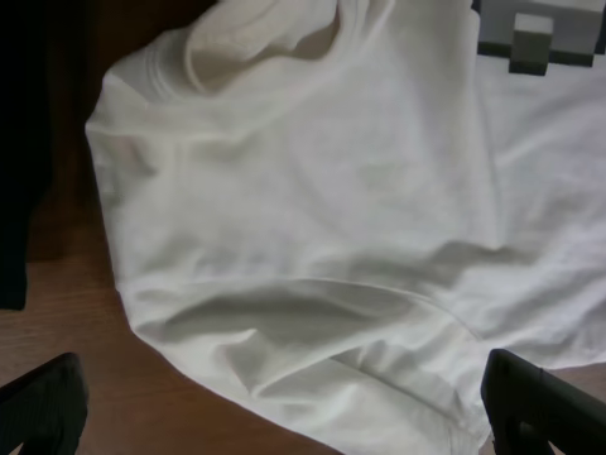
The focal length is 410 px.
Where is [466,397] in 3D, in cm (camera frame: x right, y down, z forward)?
(9.0, 9.4, 22.8)

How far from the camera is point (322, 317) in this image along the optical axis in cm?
19.7

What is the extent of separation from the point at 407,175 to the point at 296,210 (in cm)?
5.5

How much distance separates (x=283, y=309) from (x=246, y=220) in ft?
0.150

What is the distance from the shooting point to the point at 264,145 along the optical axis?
0.173 m

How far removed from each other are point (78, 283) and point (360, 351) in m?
0.135

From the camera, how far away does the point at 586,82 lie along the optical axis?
20.3 centimetres

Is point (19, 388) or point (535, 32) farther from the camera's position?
point (535, 32)

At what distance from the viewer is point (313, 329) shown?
197 mm

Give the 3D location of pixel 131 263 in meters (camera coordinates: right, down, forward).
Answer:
(-0.072, 0.015, 0.169)

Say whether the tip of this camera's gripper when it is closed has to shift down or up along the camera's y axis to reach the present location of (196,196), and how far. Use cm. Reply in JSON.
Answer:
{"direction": "up", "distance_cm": 4.7}

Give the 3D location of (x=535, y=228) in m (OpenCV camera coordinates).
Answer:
(0.120, 0.000, 0.215)

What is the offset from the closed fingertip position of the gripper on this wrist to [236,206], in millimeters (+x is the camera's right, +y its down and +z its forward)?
(-24, -43, 81)

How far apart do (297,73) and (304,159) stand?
0.036 m

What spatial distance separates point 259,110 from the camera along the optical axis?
17.0 centimetres

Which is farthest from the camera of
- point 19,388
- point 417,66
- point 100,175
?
point 417,66

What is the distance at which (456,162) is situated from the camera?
196 mm

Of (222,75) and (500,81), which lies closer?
(222,75)

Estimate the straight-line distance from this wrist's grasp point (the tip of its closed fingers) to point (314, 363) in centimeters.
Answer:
11.2

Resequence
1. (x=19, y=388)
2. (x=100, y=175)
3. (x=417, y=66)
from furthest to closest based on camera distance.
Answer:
(x=417, y=66), (x=100, y=175), (x=19, y=388)

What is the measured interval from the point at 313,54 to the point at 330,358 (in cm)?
14.1

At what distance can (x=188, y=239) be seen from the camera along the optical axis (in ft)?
0.571

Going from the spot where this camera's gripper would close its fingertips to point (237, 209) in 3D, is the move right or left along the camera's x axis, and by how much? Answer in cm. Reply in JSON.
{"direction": "left", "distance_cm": 2.4}

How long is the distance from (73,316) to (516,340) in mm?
224

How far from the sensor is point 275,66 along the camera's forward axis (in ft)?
0.550

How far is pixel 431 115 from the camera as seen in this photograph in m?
0.188

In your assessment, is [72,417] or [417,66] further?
[417,66]
